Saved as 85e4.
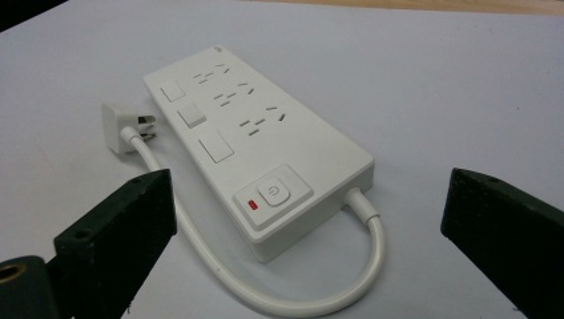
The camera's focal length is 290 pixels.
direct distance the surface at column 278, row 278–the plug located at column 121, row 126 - 15.9 centimetres
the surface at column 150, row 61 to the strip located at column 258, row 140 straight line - 23.0 centimetres
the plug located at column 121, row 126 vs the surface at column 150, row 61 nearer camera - the plug located at column 121, row 126
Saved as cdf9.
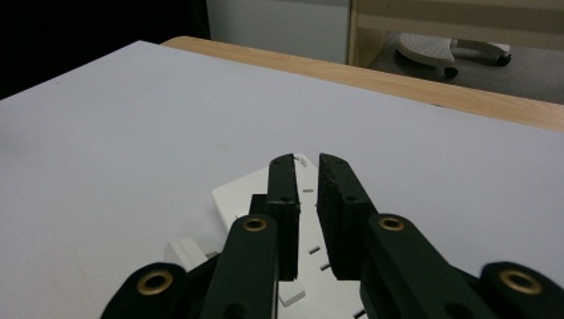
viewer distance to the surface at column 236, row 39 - 167.0 centimetres
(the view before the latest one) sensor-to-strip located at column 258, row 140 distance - 19.2 centimetres
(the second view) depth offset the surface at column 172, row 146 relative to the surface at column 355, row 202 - 23.6 centimetres
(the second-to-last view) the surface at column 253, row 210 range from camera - 15.3 centimetres
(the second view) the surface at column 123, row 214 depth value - 24.7 centimetres
